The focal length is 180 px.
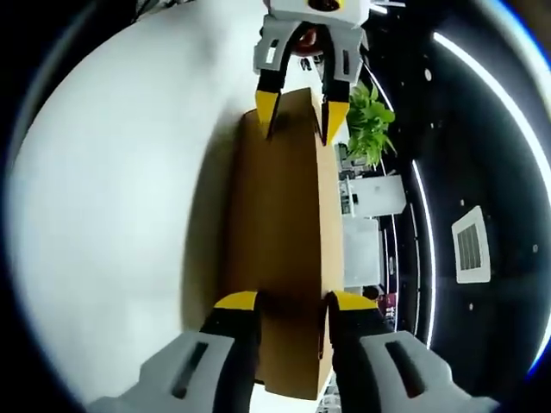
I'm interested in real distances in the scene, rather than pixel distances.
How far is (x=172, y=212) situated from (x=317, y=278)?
0.12 m

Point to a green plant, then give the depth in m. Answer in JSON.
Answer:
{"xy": [372, 121], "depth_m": 0.578}

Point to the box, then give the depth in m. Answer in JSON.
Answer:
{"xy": [278, 216], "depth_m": 0.134}

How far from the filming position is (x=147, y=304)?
0.09 m

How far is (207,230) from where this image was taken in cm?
15.5

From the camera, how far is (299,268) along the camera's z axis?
0.11 metres

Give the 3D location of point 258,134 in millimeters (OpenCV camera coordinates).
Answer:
(-20, -81, 191)

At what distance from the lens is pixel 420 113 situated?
2470mm

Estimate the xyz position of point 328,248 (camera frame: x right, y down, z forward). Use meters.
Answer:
(0.039, 0.031, 0.127)

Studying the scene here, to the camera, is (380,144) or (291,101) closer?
(291,101)

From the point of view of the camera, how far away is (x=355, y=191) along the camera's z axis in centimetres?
478.0

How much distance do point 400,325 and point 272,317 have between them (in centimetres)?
671.5

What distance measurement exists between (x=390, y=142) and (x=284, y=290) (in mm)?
782

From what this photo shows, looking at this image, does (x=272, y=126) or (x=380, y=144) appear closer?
(x=272, y=126)

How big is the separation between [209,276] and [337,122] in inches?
7.40

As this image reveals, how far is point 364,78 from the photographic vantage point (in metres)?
4.40

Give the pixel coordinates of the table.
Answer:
(111, 172)

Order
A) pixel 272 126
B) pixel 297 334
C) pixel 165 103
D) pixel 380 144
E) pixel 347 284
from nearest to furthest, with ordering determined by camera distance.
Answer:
pixel 297 334 → pixel 165 103 → pixel 272 126 → pixel 380 144 → pixel 347 284

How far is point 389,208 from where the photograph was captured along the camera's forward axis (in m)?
4.53

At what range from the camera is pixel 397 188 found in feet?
14.73
